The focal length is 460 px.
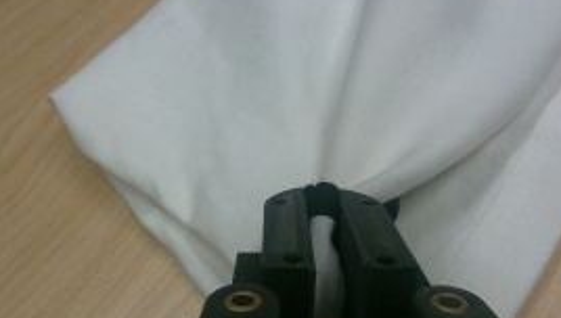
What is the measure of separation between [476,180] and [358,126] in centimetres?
3.6

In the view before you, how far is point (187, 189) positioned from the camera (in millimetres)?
132

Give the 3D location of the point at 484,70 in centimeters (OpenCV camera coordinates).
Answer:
(6.2, -2.7, 14.1)

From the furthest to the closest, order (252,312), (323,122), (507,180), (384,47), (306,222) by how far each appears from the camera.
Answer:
1. (384,47)
2. (323,122)
3. (507,180)
4. (306,222)
5. (252,312)

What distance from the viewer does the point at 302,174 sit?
0.398 ft

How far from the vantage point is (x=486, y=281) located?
3.67 inches

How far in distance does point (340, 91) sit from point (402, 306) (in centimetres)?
8.4

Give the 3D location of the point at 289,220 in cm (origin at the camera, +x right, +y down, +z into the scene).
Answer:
(0.2, 1.3, 9.1)

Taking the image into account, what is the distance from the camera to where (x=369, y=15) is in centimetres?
16.9

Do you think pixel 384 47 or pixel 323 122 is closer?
pixel 323 122

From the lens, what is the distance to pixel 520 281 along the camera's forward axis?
0.095 m

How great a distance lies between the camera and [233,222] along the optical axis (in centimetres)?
11.6

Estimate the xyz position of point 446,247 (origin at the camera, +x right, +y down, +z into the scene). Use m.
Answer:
(0.037, 0.020, 0.100)

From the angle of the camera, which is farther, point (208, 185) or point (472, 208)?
point (208, 185)

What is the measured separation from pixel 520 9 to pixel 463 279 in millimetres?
109

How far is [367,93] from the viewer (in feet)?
0.470

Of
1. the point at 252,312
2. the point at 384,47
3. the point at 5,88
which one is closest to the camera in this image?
the point at 252,312

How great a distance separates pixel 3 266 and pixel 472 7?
186 mm

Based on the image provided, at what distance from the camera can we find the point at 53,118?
0.188m

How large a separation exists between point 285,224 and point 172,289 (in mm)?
56

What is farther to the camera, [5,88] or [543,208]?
[5,88]

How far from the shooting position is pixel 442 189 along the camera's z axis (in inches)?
4.49
